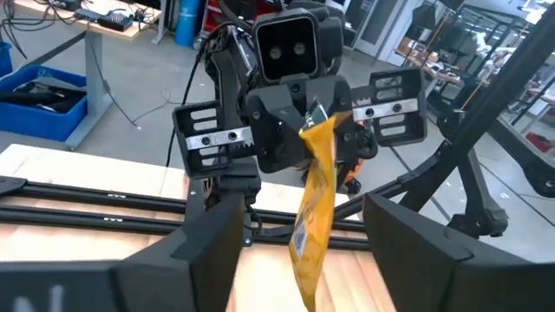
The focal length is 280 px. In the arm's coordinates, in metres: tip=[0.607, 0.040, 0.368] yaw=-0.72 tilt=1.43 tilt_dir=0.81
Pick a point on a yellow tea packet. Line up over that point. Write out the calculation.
Yellow tea packet: at (314, 208)
Spot straight below the gripper: (305, 207)
Error right in the picture: about -0.001 m
Error up in the picture: about -0.008 m
Picture right, in the arm's axes = (cos(yaw), sin(yaw)) = (cos(-0.72), sin(-0.72)) = (0.752, -0.659)
Picture up, in the arm's axes = (-sin(yaw), cos(yaw)) = (0.659, 0.752)
Move = error right * picture right + error up * picture up = -0.001 * (0.752, -0.659) + (-0.008) * (0.659, 0.752) = (-0.006, -0.005) m
New position = tip + move = (0.607, 0.040) + (-0.006, -0.005) = (0.601, 0.035) m
Length of the move = sqrt((-0.006)^2 + (-0.005)^2) = 0.008 m
Lined up to begin with (within 0.02 m)? 0.008 < 0.02, so yes
